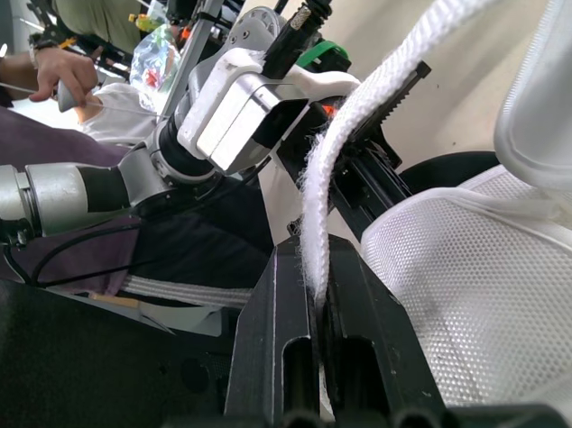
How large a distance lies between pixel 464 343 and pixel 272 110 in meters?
0.101

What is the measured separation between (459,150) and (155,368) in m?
0.261

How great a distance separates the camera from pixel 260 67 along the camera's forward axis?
131mm

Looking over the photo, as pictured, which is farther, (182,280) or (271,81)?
(182,280)

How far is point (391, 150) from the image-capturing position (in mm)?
181

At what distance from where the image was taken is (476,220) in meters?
0.119

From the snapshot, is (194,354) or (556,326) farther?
(194,354)

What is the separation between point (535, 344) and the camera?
95mm

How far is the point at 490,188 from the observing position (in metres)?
0.133

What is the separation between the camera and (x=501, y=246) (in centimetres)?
11.0

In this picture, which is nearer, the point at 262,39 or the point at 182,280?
the point at 262,39

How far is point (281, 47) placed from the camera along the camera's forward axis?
128 mm

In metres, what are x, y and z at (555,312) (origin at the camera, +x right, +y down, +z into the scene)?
(0.073, 0.027, 0.094)

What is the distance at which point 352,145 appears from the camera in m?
0.161

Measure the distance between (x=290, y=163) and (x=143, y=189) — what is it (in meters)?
0.193

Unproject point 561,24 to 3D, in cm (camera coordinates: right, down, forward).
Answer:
(7.6, -5.2, 9.6)

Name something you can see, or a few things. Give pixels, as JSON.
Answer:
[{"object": "white strap", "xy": [315, 205]}]

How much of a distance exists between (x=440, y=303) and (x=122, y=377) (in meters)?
0.225
